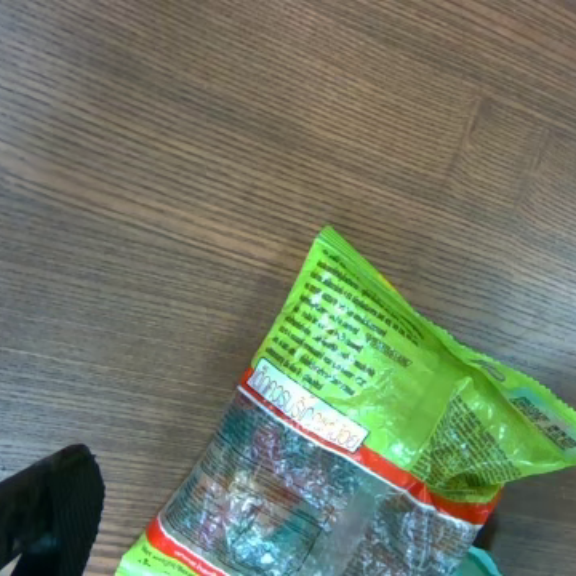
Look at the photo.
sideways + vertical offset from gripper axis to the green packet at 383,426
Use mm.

The gripper should go 9 mm to the right and 57 mm down.

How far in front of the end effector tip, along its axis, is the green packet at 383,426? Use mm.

I'd say 78 mm.

